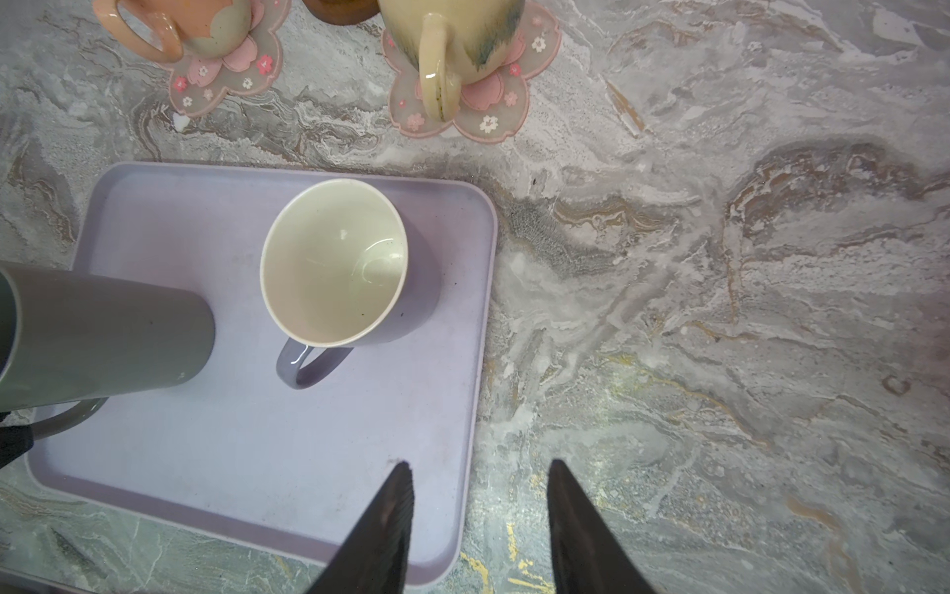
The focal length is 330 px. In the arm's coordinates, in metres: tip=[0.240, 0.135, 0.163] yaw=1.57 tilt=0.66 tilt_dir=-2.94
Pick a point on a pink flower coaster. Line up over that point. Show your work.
Pink flower coaster: pixel (493, 110)
Where the gripper would land: (507, 402)
Error right in the image ~ -0.006 m
Error up in the image ~ 0.216 m
Image right, in the arm's axes = (cos(yaw), sin(yaw)) = (cos(1.57), sin(1.57)) = (0.001, 1.000)
Image up, in the arm's axes = (-sin(yaw), cos(yaw)) = (-1.000, 0.001)
Move = error right * image right + error up * image up = -0.006 * (0.001, 1.000) + 0.216 * (-1.000, 0.001) = (-0.216, -0.006) m
New position = tip + move = (0.240, 0.135) + (-0.216, -0.006) = (0.024, 0.129) m
Distance to move = sqrt((-0.216)**2 + (-0.006)**2) = 0.216 m
Lined up to begin with (within 0.02 m)? 0.216 >= 0.02, so no
